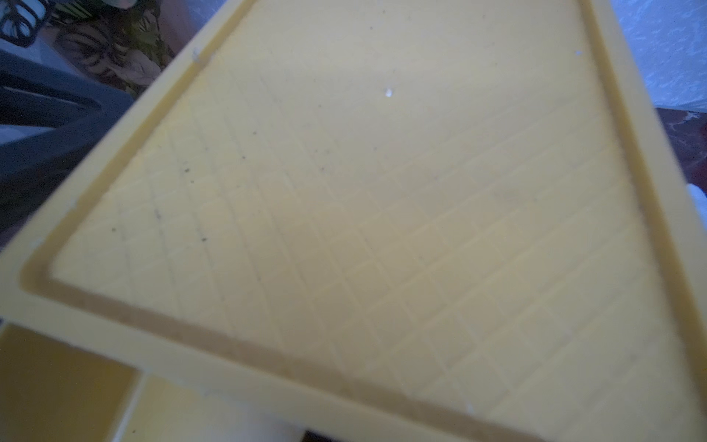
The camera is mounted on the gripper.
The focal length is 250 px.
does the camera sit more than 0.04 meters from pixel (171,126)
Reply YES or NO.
YES
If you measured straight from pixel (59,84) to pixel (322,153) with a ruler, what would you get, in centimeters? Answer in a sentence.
Measured point to point, pixel (59,84) and pixel (322,153) are 11.8 centimeters apart.
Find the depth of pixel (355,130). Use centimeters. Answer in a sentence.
Looking through the camera, pixel (355,130) is about 7.2 centimeters away.
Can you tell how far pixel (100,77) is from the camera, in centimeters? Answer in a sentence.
The range from the camera to pixel (100,77) is 28.9 centimeters.
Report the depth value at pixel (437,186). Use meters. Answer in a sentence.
From the viewpoint of this photo, pixel (437,186) is 0.063 meters away.
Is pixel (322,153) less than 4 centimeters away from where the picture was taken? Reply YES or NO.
NO
